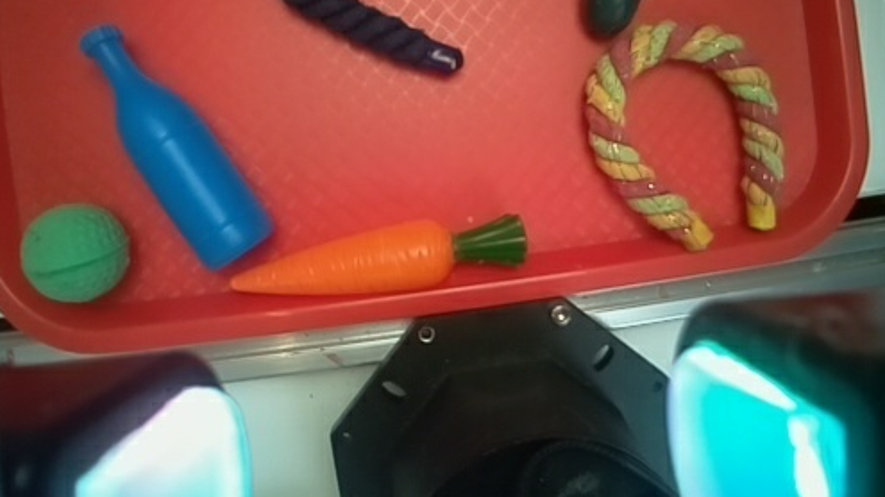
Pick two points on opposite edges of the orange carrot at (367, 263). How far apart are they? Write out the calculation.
Real size: about 12.0 cm
Edges: (231, 286), (524, 237)
Size in the image = sqrt((524 - 231)^2 + (286 - 237)^2) = 297 px
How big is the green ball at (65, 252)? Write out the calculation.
Real size: about 4.0 cm
Edges: (22, 252), (127, 252)
Size in the image = 127 - 22 = 105 px
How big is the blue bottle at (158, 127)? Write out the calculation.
Real size: about 10.4 cm
Edges: (93, 31), (244, 253)
Size in the image = sqrt((244 - 93)^2 + (253 - 31)^2) = 268 px
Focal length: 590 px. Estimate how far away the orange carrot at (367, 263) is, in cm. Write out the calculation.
Depth = focal length * real size / size in the image = 590 * 12.0 / 297 = 23.8 cm
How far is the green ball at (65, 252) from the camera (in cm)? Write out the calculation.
Depth = focal length * real size / size in the image = 590 * 4.0 / 105 = 22.5 cm
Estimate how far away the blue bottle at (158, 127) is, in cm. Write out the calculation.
Depth = focal length * real size / size in the image = 590 * 10.4 / 268 = 22.9 cm
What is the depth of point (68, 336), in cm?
23.0
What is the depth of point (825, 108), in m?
0.27
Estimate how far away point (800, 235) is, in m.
0.26
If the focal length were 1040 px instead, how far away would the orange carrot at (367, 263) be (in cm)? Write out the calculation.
Depth = focal length * real size / size in the image = 1040 * 12.0 / 297 = 42.0 cm
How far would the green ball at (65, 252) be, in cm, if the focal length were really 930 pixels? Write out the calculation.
Depth = focal length * real size / size in the image = 930 * 4.0 / 105 = 35.4 cm
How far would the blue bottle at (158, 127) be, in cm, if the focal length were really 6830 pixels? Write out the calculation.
Depth = focal length * real size / size in the image = 6830 * 10.4 / 268 = 265.0 cm
